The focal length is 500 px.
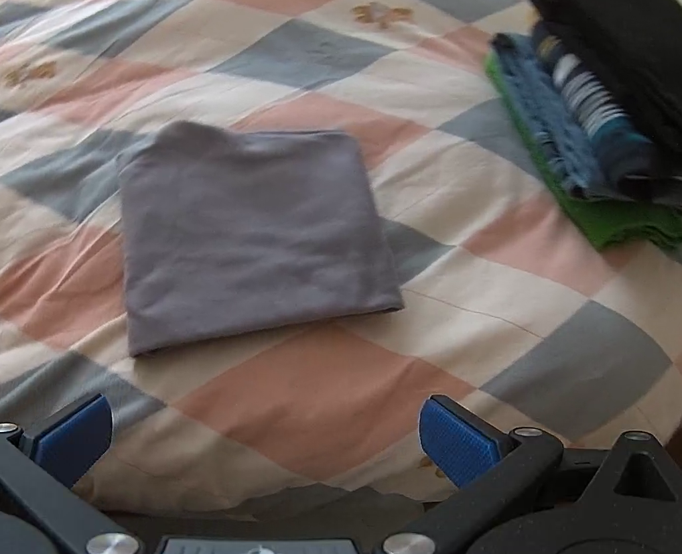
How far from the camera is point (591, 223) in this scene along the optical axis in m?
0.465

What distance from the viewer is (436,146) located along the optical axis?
1.630 feet

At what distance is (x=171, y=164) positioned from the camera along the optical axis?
1.353ft

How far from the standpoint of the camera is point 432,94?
0.534 meters

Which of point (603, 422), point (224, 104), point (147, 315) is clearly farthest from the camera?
point (224, 104)

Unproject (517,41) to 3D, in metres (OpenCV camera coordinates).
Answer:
(0.208, -0.264, 0.508)

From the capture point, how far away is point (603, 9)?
400 mm

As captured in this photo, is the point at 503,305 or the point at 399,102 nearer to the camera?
the point at 503,305

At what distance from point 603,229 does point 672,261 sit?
115 millimetres

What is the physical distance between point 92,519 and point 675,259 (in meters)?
0.593

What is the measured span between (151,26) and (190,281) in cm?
40.9

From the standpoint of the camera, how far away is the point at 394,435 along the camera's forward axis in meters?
0.374

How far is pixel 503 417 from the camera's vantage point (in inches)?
15.15

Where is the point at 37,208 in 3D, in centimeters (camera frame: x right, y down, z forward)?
(-29.4, -7.1, 43.1)

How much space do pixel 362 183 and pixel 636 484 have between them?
360 millimetres

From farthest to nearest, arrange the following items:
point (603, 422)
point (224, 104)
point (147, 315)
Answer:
point (224, 104), point (603, 422), point (147, 315)

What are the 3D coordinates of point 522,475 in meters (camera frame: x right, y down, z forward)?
(0.032, 0.033, 0.078)

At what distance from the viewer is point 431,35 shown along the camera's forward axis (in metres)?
0.592

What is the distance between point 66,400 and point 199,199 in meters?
0.196

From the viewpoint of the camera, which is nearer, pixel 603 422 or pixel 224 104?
pixel 603 422

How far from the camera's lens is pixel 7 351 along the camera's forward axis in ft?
1.192

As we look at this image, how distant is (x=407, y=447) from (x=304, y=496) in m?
0.092

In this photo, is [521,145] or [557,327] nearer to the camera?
[557,327]
